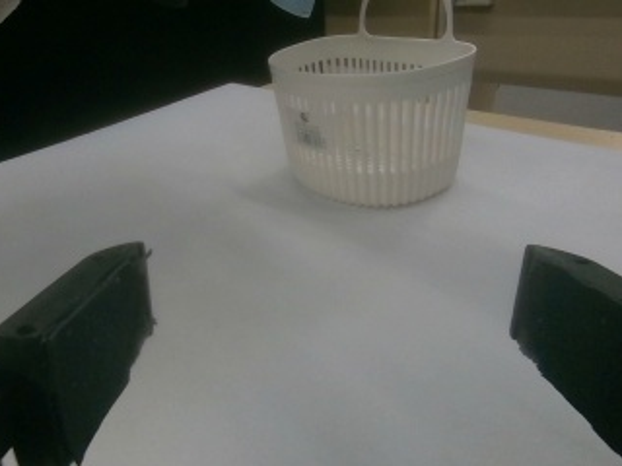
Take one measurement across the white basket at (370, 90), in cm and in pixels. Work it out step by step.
Real size: about 13.7 cm
Opposite edges: (276, 102), (465, 102)
Size in pixels = 465 - 276 = 189 px
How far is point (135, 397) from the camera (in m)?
0.205
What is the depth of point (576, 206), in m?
0.298
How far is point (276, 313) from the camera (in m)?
0.243
